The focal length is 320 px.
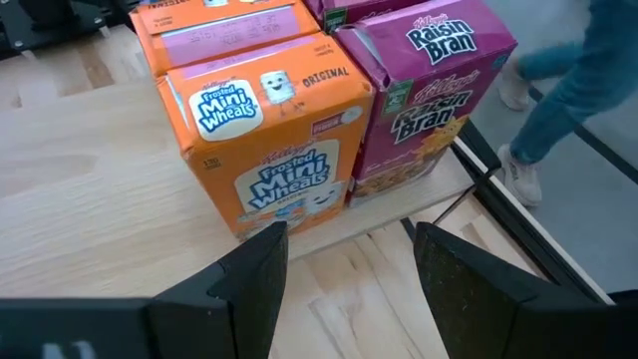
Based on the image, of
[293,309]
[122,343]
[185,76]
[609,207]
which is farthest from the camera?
[609,207]

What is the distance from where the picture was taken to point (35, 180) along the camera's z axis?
0.227 metres

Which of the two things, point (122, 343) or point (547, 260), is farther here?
point (547, 260)

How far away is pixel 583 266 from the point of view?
3.975ft

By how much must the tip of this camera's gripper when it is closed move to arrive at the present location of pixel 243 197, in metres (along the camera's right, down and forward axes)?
(-0.046, -0.011, 0.039)

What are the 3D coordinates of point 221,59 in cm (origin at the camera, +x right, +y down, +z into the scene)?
(-3.9, -4.7, 12.4)

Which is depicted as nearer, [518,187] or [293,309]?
[293,309]

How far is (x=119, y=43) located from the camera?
0.503 meters

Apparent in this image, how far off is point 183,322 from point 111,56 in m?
0.581

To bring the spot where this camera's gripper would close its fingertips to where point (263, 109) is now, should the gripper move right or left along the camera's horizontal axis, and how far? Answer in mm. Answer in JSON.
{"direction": "left", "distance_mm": 31}

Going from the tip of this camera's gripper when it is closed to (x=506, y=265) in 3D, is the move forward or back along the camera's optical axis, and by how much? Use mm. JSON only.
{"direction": "back", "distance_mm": 36}

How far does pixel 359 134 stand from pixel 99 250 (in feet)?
0.601

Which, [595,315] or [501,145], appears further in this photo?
[501,145]

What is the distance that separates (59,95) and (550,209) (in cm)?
160.0

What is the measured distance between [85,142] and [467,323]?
281 millimetres

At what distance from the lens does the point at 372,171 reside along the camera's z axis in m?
0.192

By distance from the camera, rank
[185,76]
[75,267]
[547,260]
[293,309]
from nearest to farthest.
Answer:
[185,76] < [75,267] < [293,309] < [547,260]

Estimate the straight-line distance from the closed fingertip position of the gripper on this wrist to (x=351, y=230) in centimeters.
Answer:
12.0

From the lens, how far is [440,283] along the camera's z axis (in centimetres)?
8.7

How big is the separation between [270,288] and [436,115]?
0.134 metres

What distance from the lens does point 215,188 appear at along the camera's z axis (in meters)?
0.132

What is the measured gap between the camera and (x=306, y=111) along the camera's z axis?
0.118 metres

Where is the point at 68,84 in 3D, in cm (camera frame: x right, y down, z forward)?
(-36.5, -14.0, 45.9)

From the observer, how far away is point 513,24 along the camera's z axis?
6.311 feet

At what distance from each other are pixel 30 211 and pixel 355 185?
8.65 inches

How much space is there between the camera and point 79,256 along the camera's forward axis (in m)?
0.203

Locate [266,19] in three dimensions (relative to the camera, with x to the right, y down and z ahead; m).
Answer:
(-0.024, -0.069, 0.137)
